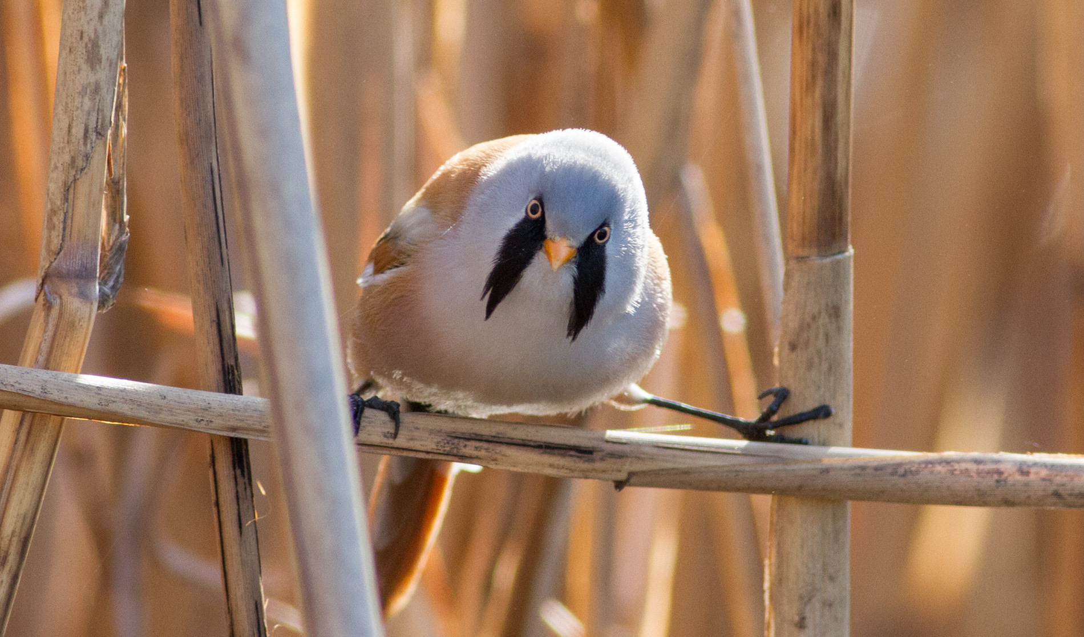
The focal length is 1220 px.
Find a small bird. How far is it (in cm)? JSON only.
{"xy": [510, 309], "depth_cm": 21.4}
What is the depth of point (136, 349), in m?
0.285
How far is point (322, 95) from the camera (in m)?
0.245
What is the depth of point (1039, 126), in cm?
27.4
